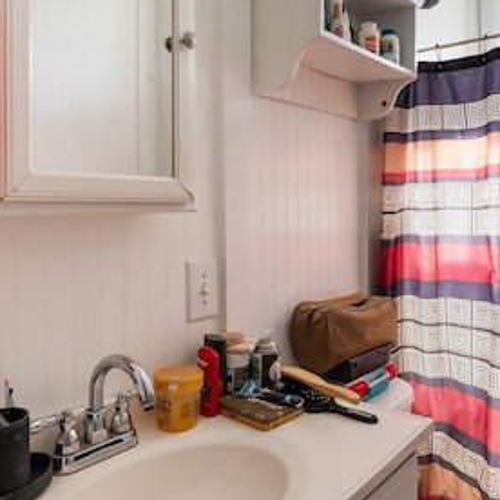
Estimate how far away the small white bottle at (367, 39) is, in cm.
137.6
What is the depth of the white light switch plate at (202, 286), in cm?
109.0
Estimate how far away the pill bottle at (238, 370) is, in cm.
103.6
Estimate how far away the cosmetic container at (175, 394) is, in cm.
91.0
